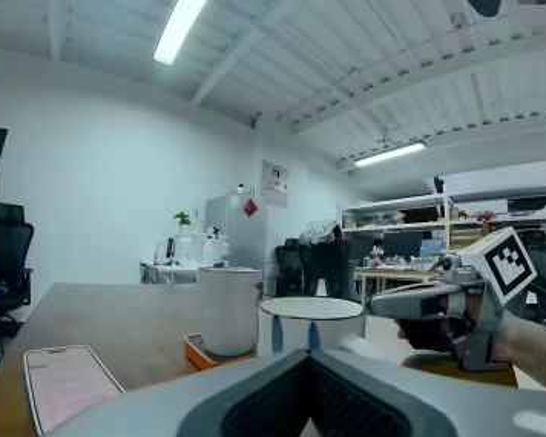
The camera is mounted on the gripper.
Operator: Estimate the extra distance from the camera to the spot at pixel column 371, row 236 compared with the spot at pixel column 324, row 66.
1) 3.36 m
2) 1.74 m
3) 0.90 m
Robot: 2
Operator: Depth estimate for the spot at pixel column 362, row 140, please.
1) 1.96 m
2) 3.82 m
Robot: 2
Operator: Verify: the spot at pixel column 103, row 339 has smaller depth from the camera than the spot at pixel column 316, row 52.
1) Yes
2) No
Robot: 1
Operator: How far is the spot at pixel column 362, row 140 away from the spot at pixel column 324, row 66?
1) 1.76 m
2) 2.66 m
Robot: 1
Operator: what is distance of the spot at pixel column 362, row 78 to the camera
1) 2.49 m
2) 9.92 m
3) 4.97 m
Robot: 1
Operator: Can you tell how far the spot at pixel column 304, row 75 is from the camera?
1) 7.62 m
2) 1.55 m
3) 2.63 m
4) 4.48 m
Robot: 3
